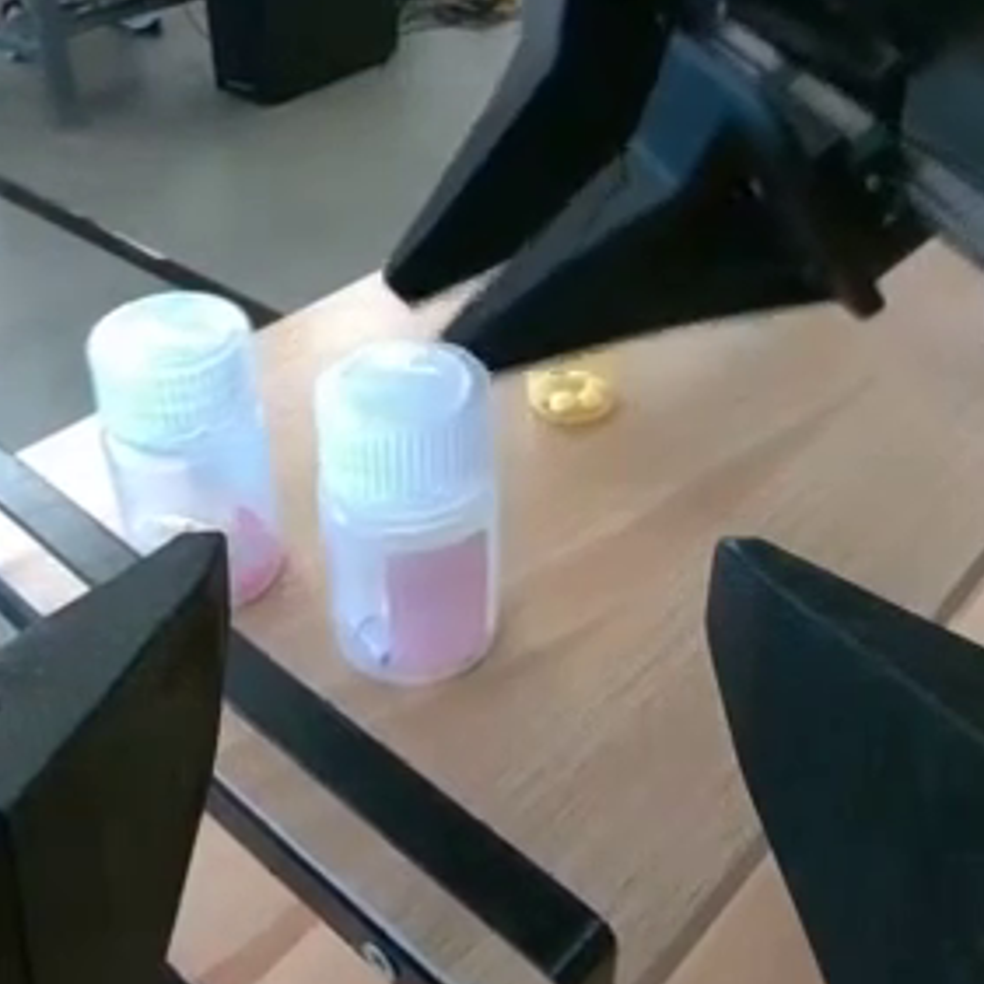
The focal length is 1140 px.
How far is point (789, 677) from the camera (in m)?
0.091
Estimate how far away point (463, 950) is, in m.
0.174
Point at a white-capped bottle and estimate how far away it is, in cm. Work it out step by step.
Position in the image: (166, 348)
Edge pixels: (110, 462), (263, 439)
Apparent span = √((263 - 110)² + (462 - 439)²) = 155 px
True span ≈ 3.0 cm
Depth = focal length · true span / apparent span = 1140 · 3.0 / 155 = 22.1 cm
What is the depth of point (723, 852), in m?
0.187
